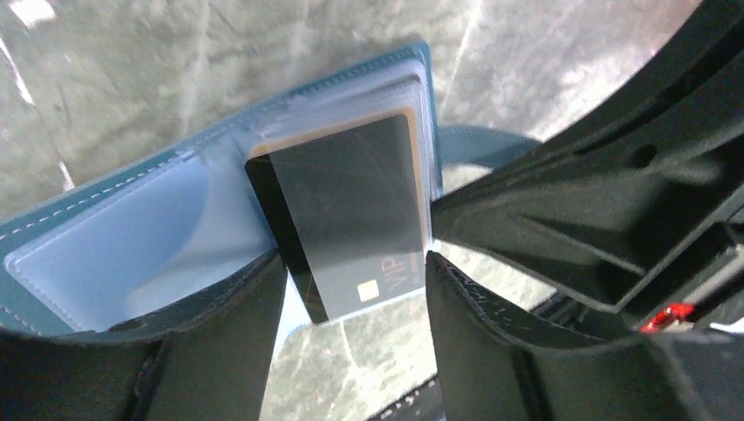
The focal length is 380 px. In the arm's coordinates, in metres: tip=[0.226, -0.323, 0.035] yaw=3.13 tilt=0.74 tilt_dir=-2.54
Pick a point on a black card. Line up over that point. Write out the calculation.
Black card: at (337, 180)
Where the gripper would land: (355, 257)
Error right in the picture ≈ -0.007 m
Error up in the picture ≈ 0.035 m
Picture right, in the arm's axes = (cos(yaw), sin(yaw)) = (cos(3.13), sin(3.13)) = (-1.000, 0.012)
Picture up, in the arm's axes = (-sin(yaw), cos(yaw)) = (-0.012, -1.000)
Move = error right × picture right + error up × picture up = -0.007 × (-1.000, 0.012) + 0.035 × (-0.012, -1.000) = (0.007, -0.035) m
New position = tip + move = (0.226, -0.323) + (0.007, -0.035) = (0.233, -0.358) m
Length of the move = √(0.007² + (-0.035)²) = 0.036 m
Lined up already (within 0.02 m)? 0.036 ≥ 0.02, so no
